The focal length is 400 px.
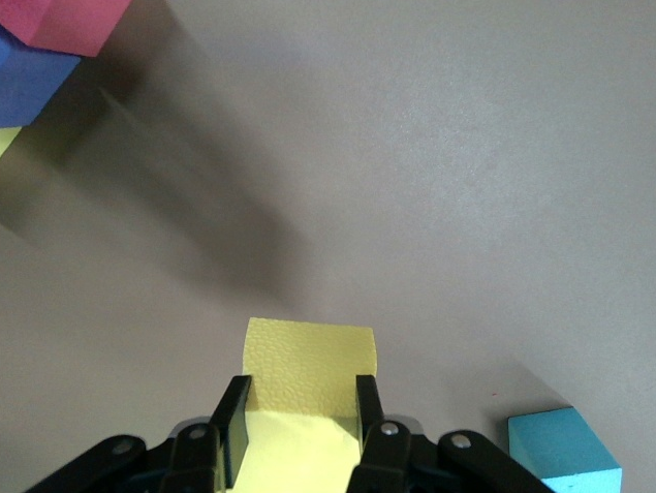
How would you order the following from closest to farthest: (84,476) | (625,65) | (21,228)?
(84,476), (625,65), (21,228)

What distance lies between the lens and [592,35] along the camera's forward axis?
239 mm

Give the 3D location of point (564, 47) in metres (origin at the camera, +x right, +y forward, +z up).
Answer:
(0.145, 0.242, 0.122)

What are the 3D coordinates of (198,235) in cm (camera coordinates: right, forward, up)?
(-9.2, 28.6, 0.8)

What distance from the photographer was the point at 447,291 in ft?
0.993

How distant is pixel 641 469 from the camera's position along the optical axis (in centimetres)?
37.0

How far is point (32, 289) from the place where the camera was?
30.3 centimetres

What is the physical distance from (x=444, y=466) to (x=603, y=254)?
10.23 inches

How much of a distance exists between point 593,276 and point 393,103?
0.656 ft

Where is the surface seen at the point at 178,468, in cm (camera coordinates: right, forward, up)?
(-3.6, 9.5, -5.3)

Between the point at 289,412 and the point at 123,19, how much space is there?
243mm

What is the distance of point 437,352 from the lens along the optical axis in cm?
32.3

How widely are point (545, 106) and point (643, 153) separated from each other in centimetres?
7.7

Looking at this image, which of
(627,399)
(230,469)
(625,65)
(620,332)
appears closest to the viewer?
(230,469)

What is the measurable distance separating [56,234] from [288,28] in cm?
21.6

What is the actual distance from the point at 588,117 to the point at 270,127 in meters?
0.207

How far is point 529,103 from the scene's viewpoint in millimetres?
254

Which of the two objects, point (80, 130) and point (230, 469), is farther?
point (80, 130)

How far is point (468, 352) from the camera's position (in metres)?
0.323

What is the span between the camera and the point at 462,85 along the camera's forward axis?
0.820ft

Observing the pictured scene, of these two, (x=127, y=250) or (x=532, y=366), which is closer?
(x=127, y=250)

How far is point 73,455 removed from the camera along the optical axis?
36.4cm
